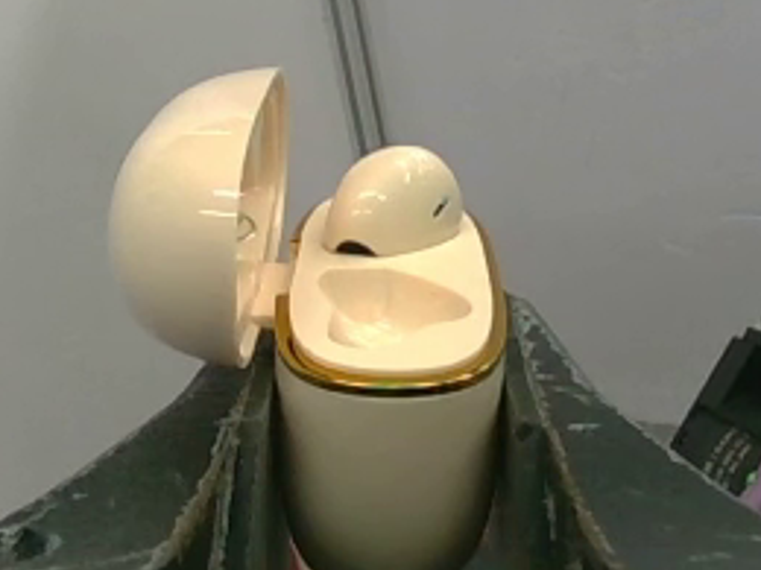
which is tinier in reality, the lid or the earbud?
the earbud
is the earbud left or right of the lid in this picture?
right
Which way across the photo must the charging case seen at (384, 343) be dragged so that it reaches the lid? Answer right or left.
left
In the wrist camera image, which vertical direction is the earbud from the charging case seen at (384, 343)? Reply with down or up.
up
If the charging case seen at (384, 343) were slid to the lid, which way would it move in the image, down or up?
up
